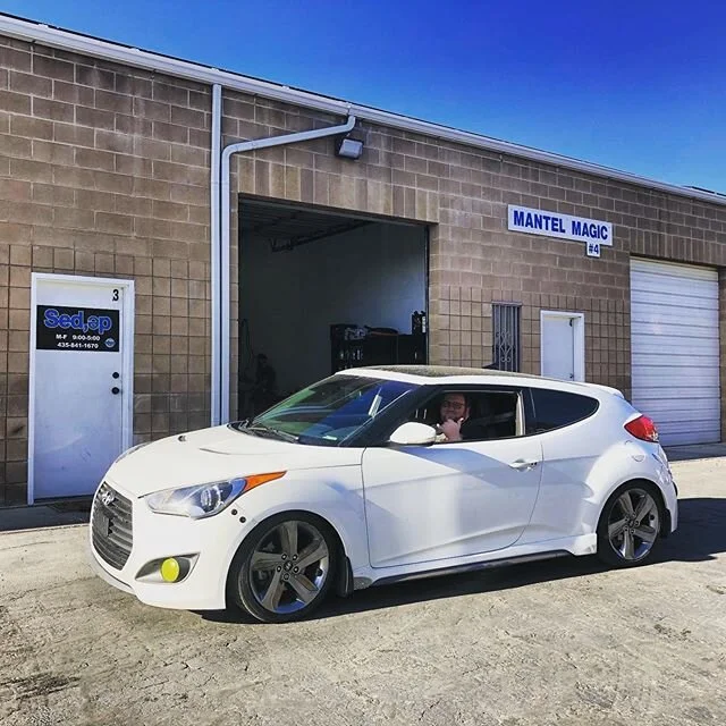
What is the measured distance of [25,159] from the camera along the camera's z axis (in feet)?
26.0

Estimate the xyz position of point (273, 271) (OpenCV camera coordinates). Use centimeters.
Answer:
(-211, -216, 1783)

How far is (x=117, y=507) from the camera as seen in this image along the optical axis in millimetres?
4453

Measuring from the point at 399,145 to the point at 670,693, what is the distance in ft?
27.8

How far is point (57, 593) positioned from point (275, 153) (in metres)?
6.25

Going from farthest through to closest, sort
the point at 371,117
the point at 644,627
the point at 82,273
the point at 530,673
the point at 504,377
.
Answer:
the point at 371,117 > the point at 82,273 > the point at 504,377 > the point at 644,627 > the point at 530,673

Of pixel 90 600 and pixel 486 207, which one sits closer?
pixel 90 600

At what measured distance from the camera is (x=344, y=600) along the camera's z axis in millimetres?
4805

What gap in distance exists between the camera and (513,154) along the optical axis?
11750mm

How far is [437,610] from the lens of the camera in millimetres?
4695

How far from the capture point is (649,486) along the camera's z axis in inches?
230

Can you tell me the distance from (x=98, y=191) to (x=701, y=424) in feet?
39.5

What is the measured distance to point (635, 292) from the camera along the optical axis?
1382 cm

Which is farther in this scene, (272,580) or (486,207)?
(486,207)

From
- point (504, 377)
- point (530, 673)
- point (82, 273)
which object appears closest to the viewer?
point (530, 673)

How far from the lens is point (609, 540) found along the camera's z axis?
18.5 ft

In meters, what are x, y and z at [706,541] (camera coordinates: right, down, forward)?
(3.05, 1.59, 6.70)

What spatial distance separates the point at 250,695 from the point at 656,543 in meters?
4.07

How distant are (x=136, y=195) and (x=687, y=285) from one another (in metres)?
11.0

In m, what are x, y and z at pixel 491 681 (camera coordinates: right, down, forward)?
(0.63, 1.57, 3.71)

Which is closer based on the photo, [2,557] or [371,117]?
[2,557]

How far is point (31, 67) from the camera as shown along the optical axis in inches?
313

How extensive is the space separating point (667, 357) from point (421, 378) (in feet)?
34.4
